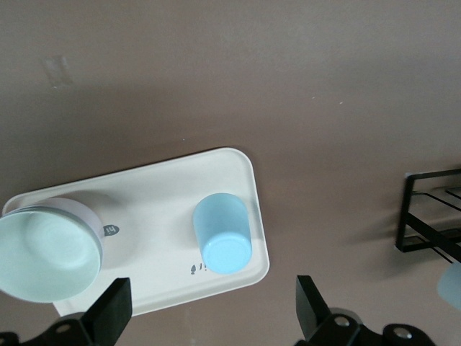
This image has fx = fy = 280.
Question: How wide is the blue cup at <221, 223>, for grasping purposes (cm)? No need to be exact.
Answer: approx. 6 centimetres

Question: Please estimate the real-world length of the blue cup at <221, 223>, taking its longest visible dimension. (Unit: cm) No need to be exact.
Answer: approx. 10 centimetres

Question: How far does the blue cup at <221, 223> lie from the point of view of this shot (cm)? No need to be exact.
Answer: approx. 32 centimetres

